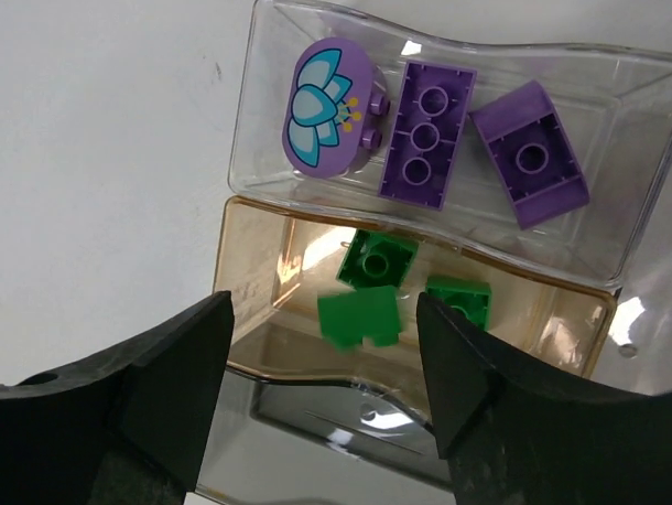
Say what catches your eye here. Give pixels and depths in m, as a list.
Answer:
- organizer box (242, 152): 0.251 m
- green brick (359, 317): 0.217 m

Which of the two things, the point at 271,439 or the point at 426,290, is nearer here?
the point at 426,290

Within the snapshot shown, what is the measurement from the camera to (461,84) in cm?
19.0

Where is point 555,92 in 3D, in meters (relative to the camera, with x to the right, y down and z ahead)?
(0.104, -0.076, 0.201)

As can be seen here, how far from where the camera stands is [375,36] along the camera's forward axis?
0.211 metres

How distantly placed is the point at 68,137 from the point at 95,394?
0.272 metres

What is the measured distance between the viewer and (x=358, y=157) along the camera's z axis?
8.18 inches

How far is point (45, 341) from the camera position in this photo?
12.75 inches

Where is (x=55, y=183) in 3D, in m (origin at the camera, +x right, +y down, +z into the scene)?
(-0.191, -0.047, 0.293)

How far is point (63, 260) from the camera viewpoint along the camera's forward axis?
0.998ft

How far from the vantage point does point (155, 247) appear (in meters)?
0.281

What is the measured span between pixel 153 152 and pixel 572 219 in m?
0.241

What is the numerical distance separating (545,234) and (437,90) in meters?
0.090

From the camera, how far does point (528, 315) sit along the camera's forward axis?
8.87 inches

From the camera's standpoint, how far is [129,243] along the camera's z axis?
286mm

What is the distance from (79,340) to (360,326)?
0.223 m

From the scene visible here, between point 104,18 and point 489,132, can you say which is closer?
point 489,132

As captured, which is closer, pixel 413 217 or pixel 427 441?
pixel 413 217
